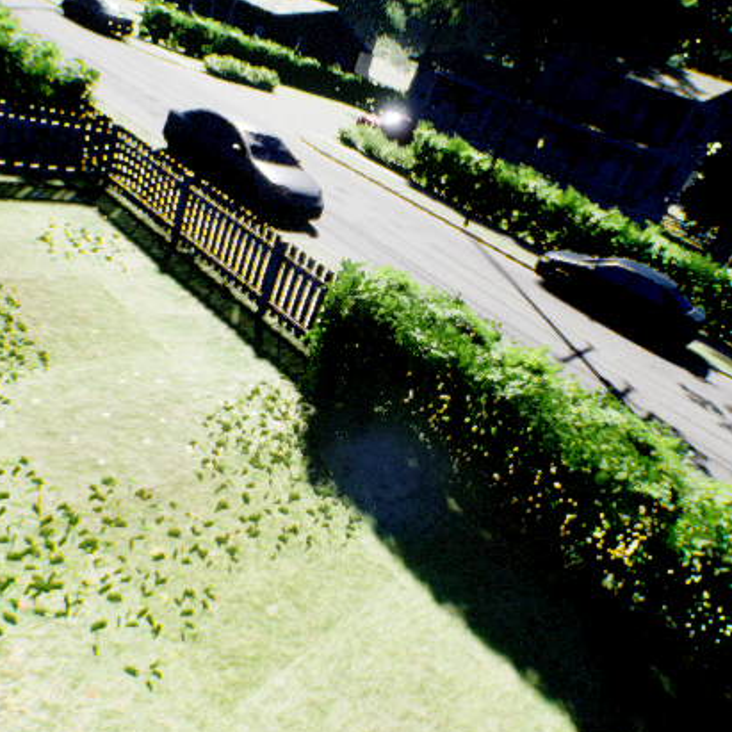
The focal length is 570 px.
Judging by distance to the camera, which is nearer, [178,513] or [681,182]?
[178,513]

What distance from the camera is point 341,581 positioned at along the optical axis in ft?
16.9

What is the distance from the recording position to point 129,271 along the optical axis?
8.60m

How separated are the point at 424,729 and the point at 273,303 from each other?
19.9ft

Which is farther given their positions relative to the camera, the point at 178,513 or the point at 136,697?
the point at 178,513

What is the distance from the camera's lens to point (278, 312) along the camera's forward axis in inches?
342

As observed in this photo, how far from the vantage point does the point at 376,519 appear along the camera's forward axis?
19.7 ft

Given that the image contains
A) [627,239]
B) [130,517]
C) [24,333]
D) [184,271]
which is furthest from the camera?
[627,239]

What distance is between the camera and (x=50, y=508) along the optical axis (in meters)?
4.69

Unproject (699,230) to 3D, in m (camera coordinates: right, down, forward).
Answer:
(30.49, -12.51, 51.92)

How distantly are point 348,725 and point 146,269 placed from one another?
278 inches

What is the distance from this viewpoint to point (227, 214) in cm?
907

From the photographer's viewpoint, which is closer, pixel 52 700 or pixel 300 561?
pixel 52 700

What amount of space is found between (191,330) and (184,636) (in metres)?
4.52

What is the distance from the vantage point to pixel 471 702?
15.2ft

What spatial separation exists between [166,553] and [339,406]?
10.6 ft

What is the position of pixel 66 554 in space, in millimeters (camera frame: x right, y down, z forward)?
(-2289, 1431, 4406)

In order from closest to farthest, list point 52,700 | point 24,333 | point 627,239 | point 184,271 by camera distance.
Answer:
point 52,700 → point 24,333 → point 184,271 → point 627,239

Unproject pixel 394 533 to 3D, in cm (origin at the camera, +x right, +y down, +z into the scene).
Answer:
(29, 170, 592)

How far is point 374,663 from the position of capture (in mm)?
4600

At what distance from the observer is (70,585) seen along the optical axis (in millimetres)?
4222

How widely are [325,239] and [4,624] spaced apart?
1096cm

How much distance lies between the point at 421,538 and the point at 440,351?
198 centimetres
